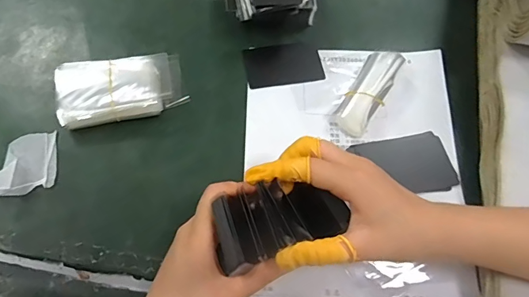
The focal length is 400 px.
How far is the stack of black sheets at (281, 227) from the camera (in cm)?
31.0
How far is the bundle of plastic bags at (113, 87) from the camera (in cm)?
41.8
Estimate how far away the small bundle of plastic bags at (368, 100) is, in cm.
41.7
